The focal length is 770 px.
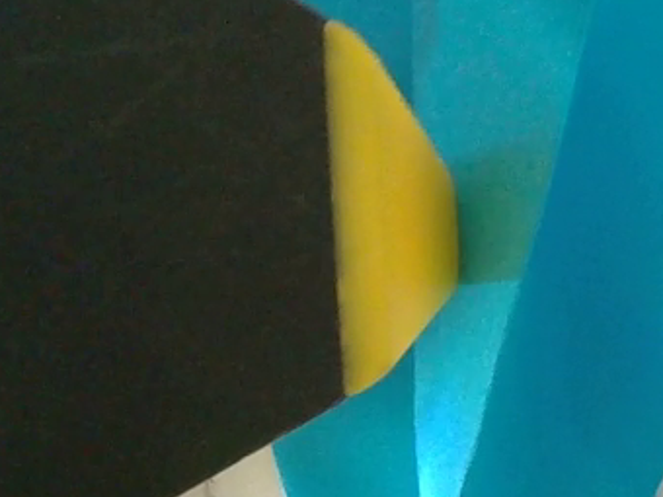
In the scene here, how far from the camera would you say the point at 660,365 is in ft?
0.354

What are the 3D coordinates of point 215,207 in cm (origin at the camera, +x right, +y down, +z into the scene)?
(-0.9, -0.3, 6.6)

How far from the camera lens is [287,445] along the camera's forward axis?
0.435 feet

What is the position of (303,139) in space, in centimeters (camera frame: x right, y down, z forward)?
(-0.2, -1.0, 7.0)

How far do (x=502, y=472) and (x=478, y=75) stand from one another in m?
0.062

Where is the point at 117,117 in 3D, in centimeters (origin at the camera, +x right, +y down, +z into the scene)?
(-1.6, -1.0, 6.3)

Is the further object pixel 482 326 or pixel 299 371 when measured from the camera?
pixel 482 326

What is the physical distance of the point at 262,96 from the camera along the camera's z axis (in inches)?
2.71

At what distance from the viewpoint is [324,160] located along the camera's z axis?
71mm

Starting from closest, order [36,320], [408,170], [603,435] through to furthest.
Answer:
[36,320] → [408,170] → [603,435]

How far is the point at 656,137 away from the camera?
0.112 meters

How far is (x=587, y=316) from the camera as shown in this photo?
0.363 ft

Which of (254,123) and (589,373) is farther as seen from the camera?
(589,373)

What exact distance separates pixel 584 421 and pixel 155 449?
0.070m

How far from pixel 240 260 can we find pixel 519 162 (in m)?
0.063

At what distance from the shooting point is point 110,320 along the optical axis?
61mm

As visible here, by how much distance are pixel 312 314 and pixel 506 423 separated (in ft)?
0.178

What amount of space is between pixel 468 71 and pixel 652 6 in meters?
0.030

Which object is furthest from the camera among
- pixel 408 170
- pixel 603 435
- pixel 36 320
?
pixel 603 435

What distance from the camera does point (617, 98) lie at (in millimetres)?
114

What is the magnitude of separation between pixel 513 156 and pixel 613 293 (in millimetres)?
26

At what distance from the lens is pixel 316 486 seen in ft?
0.422
